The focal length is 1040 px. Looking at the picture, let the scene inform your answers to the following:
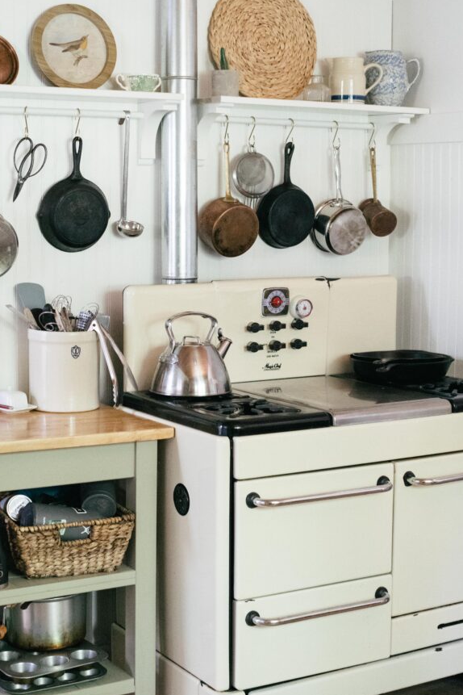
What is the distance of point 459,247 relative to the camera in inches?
126

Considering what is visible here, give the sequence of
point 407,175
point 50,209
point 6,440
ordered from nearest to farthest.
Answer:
point 6,440 → point 50,209 → point 407,175

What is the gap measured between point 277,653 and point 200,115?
149 cm

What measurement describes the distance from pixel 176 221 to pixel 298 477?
2.90 feet

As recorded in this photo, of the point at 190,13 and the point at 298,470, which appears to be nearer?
the point at 298,470

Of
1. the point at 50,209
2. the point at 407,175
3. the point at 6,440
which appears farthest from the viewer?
the point at 407,175

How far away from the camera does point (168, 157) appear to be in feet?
9.65

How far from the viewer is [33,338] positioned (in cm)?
273

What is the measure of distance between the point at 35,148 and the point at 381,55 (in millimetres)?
1127

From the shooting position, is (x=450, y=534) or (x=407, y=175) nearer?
(x=450, y=534)

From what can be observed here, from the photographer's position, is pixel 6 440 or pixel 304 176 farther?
pixel 304 176

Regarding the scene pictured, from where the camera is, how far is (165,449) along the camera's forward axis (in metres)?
2.60

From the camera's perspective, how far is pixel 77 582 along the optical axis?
2475 millimetres

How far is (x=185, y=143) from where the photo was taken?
2.93 metres

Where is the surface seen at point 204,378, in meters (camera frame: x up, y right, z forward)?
(-0.08, -0.07, 2.67)

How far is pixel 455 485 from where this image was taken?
2689mm

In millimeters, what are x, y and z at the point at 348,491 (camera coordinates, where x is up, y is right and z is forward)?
(-347, 280, 2511)

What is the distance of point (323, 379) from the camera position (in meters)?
3.08

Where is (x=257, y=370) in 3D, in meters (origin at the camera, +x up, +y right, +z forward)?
(-0.07, 0.08, 3.04)

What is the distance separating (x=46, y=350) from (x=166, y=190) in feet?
1.95

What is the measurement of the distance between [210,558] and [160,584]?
1.02ft

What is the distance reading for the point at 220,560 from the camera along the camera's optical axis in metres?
2.38

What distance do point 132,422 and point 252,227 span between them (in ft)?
2.54
